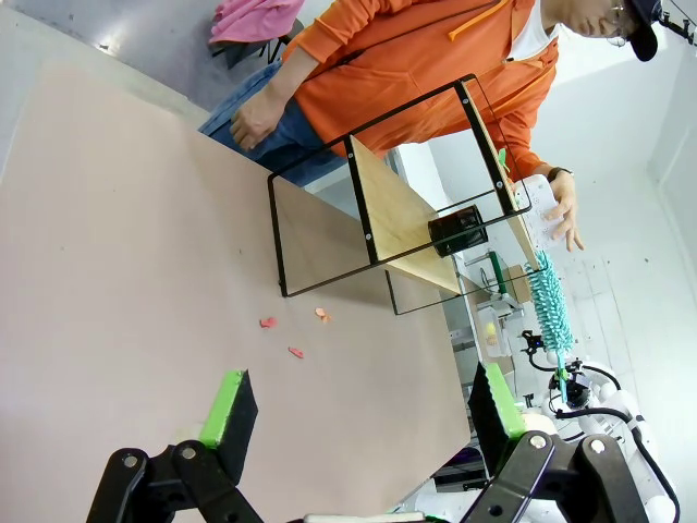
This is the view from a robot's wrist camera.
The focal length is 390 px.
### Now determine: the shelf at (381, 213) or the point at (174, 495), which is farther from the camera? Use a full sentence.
Looking at the shelf at (381, 213) and the point at (174, 495), the one further back is the shelf at (381, 213).

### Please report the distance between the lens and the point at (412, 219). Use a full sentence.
The point at (412, 219) appears at a camera distance of 26.4 in.

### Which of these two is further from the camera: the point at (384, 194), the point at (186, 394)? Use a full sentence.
Between the point at (384, 194) and the point at (186, 394), the more distant from the lens is the point at (384, 194).

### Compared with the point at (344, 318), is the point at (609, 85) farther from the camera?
Yep.

